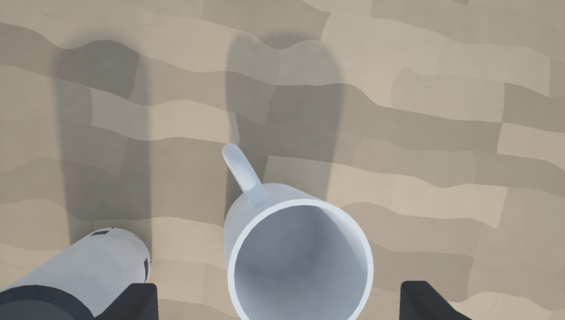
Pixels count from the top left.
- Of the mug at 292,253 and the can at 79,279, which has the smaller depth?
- the can
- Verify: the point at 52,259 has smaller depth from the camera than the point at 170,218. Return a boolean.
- true
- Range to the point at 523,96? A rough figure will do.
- 34 cm
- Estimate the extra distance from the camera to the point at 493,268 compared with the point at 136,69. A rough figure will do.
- 5 cm
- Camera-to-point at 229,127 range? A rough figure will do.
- 30 cm
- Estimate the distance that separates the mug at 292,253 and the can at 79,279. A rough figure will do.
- 16 cm
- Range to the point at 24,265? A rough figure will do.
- 28 cm
